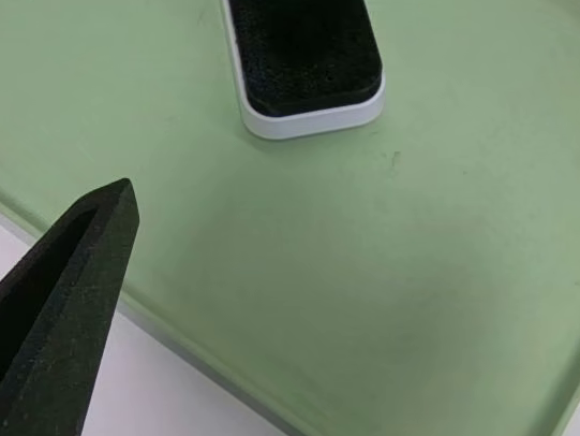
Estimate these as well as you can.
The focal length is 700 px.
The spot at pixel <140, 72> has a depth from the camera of 12.3 in.
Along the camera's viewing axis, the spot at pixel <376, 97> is 10.8 in out.
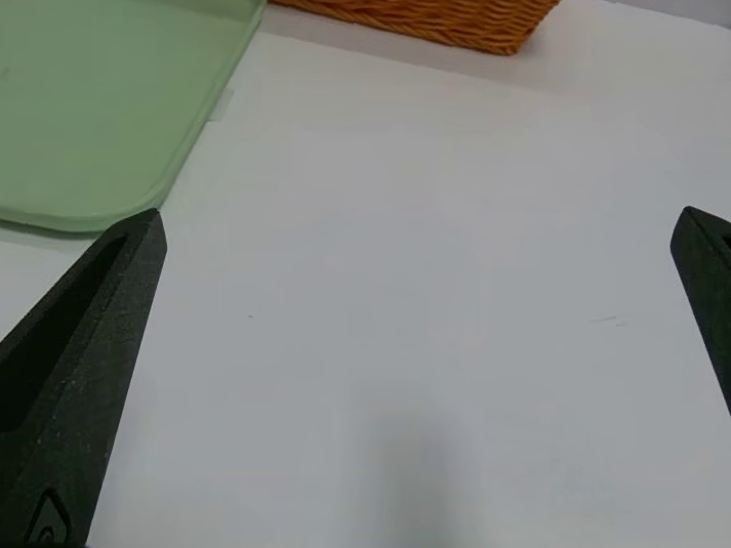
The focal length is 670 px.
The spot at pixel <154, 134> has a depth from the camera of 12.4 in.
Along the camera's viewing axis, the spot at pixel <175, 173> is 11.5 in out.
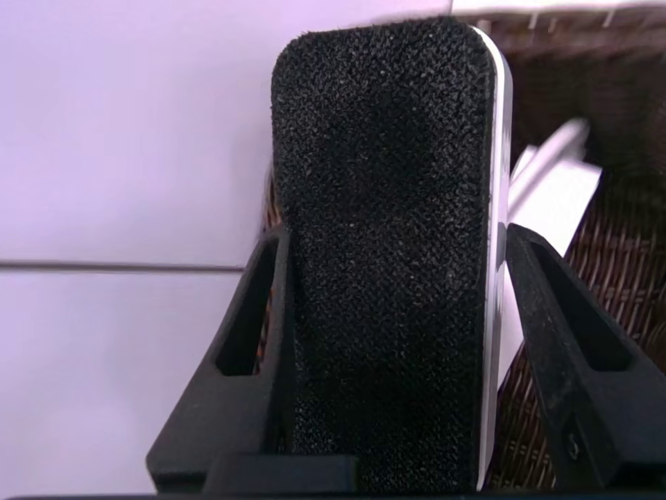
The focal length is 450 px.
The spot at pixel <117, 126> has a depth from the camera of 6.5 in.
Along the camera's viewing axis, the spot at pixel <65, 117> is 6.0 in out.
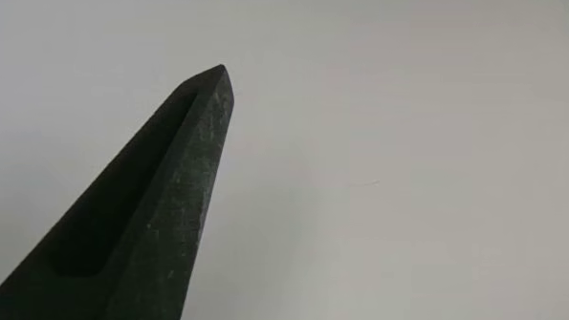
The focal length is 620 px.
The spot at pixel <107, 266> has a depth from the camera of 3.3 in.
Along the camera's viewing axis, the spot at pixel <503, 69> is 13.2 in out.
